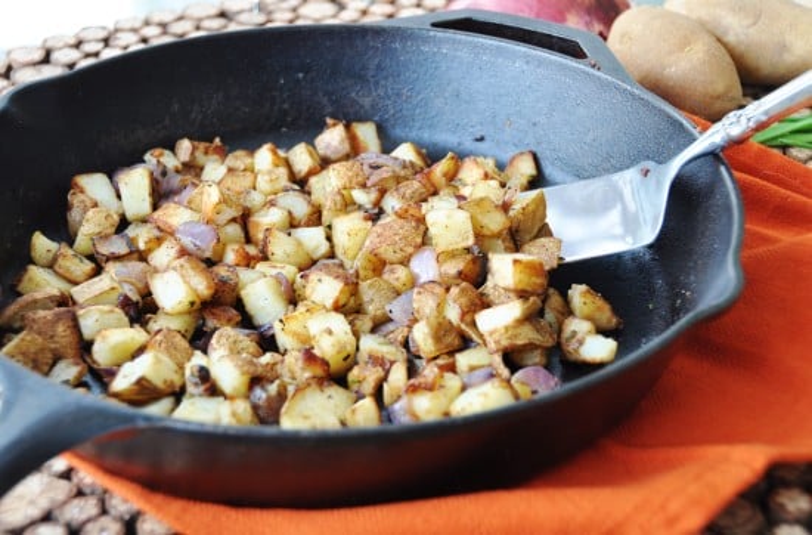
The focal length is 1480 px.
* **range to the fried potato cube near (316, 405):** 20.2in
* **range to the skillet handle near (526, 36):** 27.2in
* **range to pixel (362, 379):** 21.1in
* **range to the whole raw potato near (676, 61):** 28.0in
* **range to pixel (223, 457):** 18.5in
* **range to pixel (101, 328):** 22.0in
